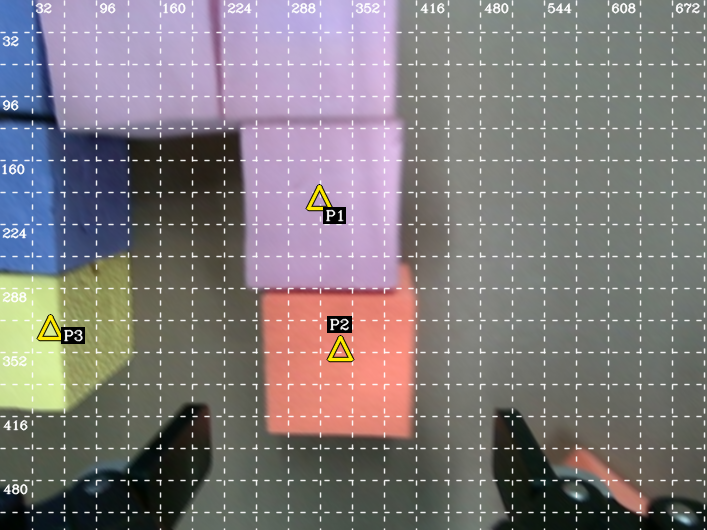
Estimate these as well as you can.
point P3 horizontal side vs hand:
Left
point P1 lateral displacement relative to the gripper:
Left by 13 mm
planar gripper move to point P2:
Left by 7 mm; up by 22 mm
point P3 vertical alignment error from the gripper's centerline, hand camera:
Up by 29 mm
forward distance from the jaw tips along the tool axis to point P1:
21 mm
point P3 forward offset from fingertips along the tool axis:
31 mm
